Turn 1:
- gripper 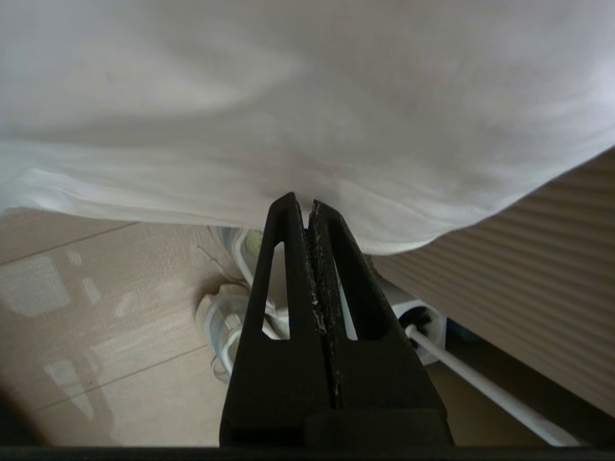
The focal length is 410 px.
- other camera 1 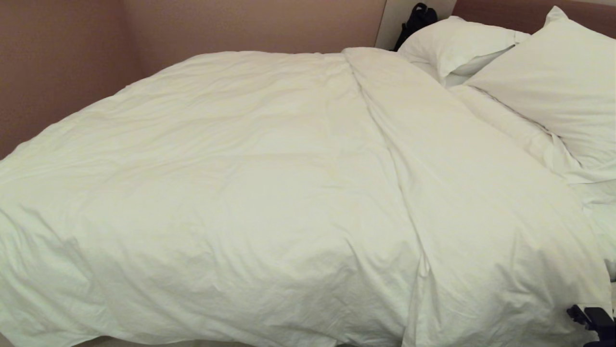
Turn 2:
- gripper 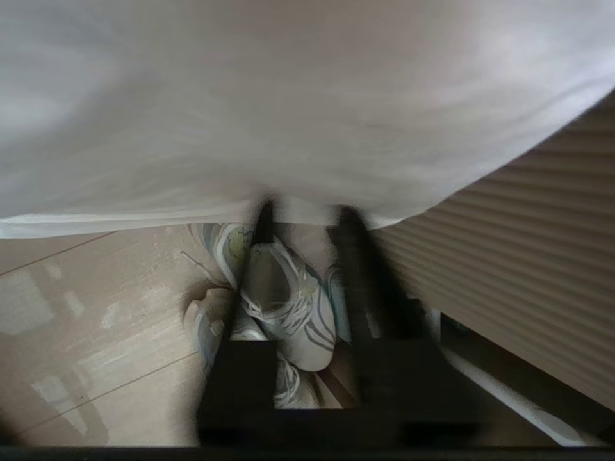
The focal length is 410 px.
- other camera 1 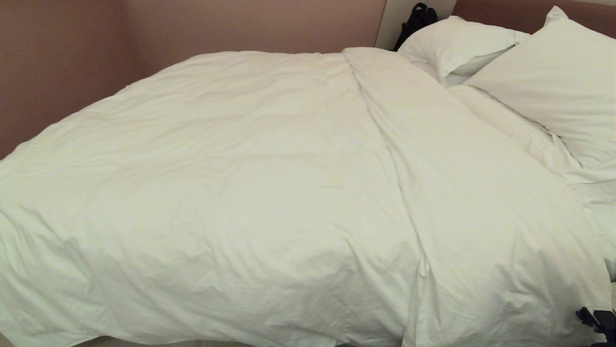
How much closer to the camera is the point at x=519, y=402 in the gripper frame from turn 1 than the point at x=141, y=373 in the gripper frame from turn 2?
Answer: 0.152 m
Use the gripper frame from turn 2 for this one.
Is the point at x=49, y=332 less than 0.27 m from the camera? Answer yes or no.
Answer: no
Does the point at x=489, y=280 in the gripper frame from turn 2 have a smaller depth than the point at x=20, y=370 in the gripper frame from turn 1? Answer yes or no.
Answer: yes
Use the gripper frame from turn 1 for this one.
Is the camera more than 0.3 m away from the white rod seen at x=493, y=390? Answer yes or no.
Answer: yes
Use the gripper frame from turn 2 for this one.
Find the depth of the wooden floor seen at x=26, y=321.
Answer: 0.515 m
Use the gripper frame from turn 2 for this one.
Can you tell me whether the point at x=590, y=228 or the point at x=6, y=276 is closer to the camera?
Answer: the point at x=590, y=228
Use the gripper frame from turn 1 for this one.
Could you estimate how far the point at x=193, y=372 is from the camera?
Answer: 0.646 m
